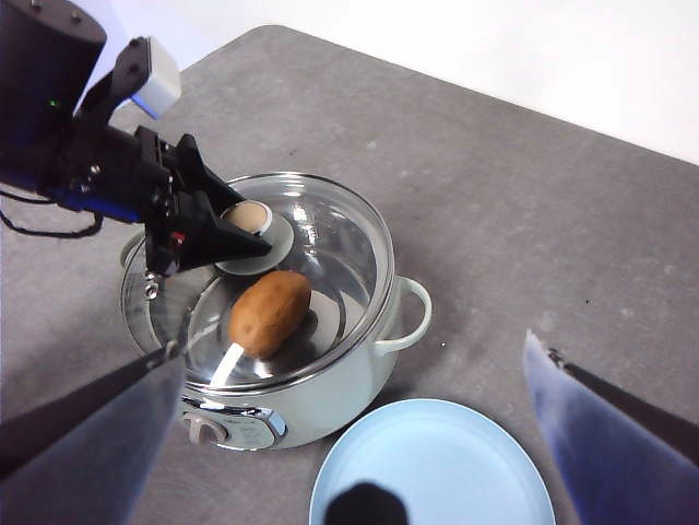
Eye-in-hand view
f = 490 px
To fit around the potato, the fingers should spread 0.060 meters.
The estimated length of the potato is 0.087 meters.
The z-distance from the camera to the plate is 0.446 meters.
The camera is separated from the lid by 0.511 meters.
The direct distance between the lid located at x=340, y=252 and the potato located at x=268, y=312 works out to 0.103 meters.
